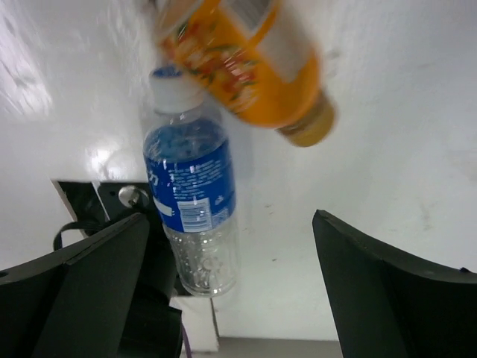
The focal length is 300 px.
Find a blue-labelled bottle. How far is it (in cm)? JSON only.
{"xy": [188, 159], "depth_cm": 19.0}
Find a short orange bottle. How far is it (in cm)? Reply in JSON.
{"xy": [246, 48], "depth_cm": 13.3}
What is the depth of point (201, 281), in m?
0.269
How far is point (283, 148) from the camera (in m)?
0.246
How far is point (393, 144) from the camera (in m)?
0.239
